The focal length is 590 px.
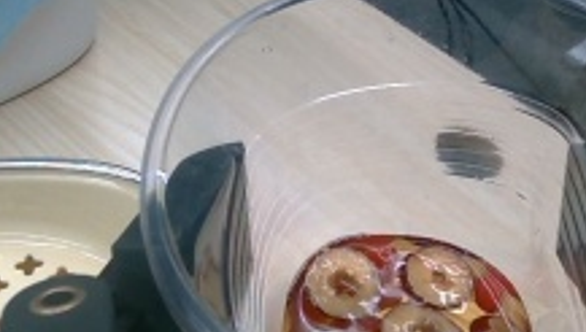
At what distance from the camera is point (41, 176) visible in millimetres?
189

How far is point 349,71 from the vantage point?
0.493 ft

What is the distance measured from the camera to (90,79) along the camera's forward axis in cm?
39.5

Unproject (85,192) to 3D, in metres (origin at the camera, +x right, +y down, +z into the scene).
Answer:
(-0.064, 0.008, 0.192)

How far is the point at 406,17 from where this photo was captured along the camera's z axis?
141mm

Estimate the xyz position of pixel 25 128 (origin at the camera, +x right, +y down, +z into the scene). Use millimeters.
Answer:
(-156, -23, 361)

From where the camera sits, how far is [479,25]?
13.5 cm

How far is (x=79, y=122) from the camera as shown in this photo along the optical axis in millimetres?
369

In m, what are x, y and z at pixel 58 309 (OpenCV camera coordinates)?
(-0.026, 0.016, 0.070)

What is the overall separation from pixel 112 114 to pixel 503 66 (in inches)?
11.36

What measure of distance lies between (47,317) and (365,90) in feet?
0.346

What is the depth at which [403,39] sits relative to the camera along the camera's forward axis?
14.6 centimetres

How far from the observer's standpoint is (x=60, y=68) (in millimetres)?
389

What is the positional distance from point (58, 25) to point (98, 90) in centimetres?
4.7

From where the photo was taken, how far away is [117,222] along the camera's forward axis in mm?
194
